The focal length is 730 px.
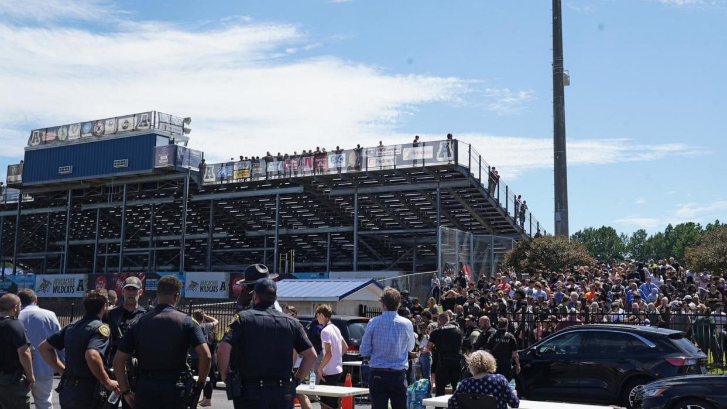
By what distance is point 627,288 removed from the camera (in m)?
19.2

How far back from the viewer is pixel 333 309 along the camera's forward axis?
20.4 metres

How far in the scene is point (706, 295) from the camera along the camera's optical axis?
17250 millimetres

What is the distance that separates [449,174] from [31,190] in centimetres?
3187

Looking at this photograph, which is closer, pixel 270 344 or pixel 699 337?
pixel 270 344

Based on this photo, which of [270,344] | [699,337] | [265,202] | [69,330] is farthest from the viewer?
[265,202]

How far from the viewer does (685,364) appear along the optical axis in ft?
37.4

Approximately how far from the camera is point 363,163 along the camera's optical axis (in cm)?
3400

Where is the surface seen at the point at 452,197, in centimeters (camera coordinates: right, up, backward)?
(444, 35, -3650)

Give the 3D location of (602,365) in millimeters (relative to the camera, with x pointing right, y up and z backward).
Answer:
(3929, -2655, -11984)

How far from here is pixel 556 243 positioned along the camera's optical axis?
2758 centimetres

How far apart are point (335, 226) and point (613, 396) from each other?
109 ft

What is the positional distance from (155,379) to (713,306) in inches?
542

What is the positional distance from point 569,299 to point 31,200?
149ft

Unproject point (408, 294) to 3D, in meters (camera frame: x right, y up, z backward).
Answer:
(1.56, -3.10, -25.06)

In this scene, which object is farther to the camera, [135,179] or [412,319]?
[135,179]

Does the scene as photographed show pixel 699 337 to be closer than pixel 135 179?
Yes

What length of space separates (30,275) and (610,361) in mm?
44252

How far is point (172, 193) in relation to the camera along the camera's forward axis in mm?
45000

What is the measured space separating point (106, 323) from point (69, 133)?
43.9m

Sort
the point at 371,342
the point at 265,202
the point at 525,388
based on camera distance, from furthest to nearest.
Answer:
the point at 265,202 > the point at 525,388 > the point at 371,342

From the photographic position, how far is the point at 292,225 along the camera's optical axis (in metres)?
46.7

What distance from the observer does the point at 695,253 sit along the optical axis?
24531mm
